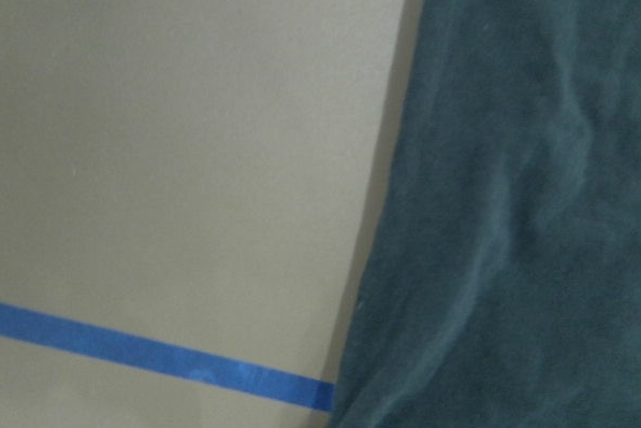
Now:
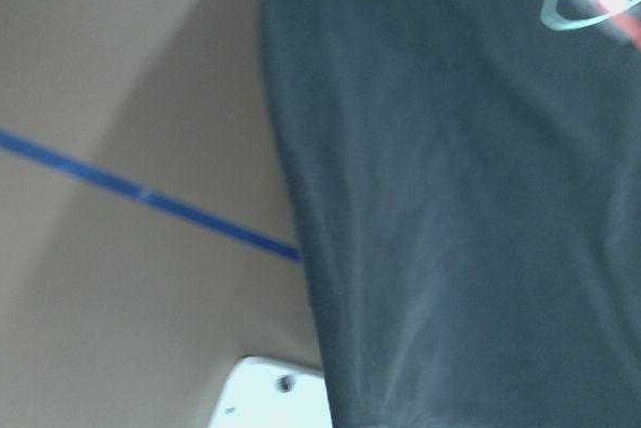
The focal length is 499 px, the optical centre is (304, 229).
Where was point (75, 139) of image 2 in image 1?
[222, 308]
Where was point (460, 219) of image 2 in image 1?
out of view
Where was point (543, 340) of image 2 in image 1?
out of view
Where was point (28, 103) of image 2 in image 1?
[138, 259]
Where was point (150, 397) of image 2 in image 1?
out of view
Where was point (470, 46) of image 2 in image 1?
out of view
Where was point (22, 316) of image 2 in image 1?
out of view
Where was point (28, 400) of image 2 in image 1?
out of view
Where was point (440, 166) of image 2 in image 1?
out of view
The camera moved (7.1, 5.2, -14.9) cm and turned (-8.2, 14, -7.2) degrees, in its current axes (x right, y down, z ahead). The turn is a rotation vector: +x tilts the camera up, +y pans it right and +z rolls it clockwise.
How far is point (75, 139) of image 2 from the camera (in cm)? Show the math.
Match in image 1: (222, 308)
Lens distortion: small
Corrected for the turn = (222, 308) rotated by (8.2, -14, 7.2) degrees = (85, 219)
Parallax in y = 219 - 139 = 80 px
Pixels from centre = 219 - 229 = -10 px
Depth = (focal length * move down - pixels from centre * move ahead) / parallax = (499 * 5.2 - (-10) * (-14.9)) / 80 = (2594.8 - 149) / 80 = 2445.8 / 80 = 30.6 cm
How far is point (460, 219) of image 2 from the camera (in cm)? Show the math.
Match in image 1: out of view, so can't triangulate
Estimated depth ~ 35.7 cm
